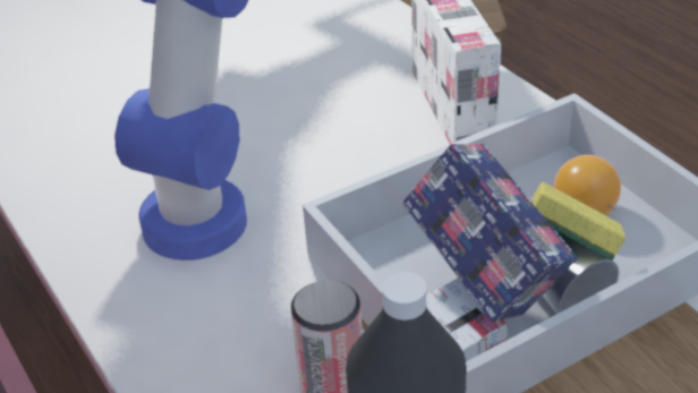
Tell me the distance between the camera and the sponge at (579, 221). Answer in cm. around 100.5 centimetres
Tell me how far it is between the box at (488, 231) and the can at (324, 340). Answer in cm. around 20.1 centimetres
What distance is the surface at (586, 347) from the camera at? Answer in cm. around 100.1 centimetres
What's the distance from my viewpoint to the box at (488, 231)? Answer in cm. around 97.7 centimetres
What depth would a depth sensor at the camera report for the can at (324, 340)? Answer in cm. around 91.0 centimetres
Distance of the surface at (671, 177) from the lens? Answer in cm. around 113.3 centimetres
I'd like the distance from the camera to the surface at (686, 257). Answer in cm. around 101.2 centimetres
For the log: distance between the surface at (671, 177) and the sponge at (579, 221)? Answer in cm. around 19.5 centimetres
